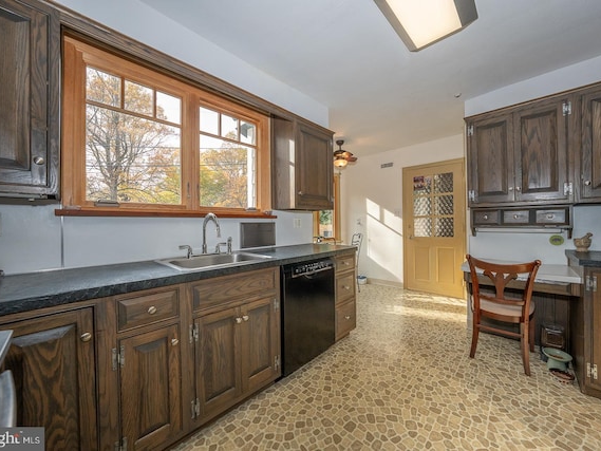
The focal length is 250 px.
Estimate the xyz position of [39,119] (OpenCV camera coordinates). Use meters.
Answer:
(-1.18, -0.48, 1.21)

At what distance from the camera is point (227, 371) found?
5.13 feet

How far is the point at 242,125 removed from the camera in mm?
2441

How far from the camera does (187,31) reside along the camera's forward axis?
1.87 metres

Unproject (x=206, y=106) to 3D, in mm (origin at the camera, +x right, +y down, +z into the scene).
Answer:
(-776, -995, 2149)

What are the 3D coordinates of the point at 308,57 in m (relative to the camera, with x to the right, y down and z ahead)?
(0.08, -1.41, 2.14)

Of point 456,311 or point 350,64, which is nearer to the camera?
point 350,64

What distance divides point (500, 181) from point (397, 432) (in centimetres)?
231

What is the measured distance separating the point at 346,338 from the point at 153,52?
2.86 m

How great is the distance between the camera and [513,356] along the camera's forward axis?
2.18 metres

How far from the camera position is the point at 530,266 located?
1.82m

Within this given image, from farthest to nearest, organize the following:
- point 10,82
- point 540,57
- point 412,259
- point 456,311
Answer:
point 412,259 → point 456,311 → point 540,57 → point 10,82

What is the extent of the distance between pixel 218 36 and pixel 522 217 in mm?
3070

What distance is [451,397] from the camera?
5.53ft

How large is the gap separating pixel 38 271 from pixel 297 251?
162cm

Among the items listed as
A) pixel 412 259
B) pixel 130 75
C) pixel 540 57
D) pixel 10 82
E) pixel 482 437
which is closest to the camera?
pixel 10 82

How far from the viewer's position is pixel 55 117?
125 centimetres

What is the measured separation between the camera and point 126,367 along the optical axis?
1.20 m

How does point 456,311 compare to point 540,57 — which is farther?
point 456,311

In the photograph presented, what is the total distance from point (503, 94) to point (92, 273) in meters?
3.76

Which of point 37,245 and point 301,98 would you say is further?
point 301,98

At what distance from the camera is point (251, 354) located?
66.7 inches

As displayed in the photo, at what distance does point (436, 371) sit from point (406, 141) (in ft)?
11.2
